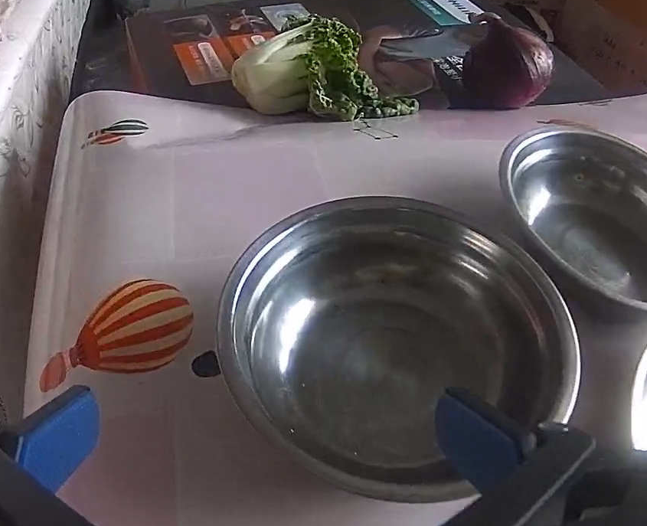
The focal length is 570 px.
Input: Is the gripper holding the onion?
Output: No, it isn't.
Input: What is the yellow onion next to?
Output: The onion is reddish-purple, not yellow, and it is next to a knife-like metal blade near the leafy green vegetable.
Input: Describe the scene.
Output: Shiny metal bowls sit on a pale pink surface printed with striped hot-air balloons. Behind it, a leafy green vegetable and a red onion rest on something dark with printed panels. Two blue-padded gripper fingers reach in from the bottom of the view.
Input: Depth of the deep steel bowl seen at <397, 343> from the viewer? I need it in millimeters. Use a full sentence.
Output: The camera is separated from the deep steel bowl seen at <397, 343> by 286 mm.
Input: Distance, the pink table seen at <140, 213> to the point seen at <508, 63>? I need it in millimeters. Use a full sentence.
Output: The Euclidean distance from the pink table seen at <140, 213> to the point seen at <508, 63> measures 377 mm.
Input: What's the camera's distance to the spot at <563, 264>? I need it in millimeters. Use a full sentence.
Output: The camera sees the spot at <563, 264> at a depth of 292 mm.
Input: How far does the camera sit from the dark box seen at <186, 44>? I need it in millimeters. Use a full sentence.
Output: From the viewpoint of this photo, the dark box seen at <186, 44> is 610 mm away.
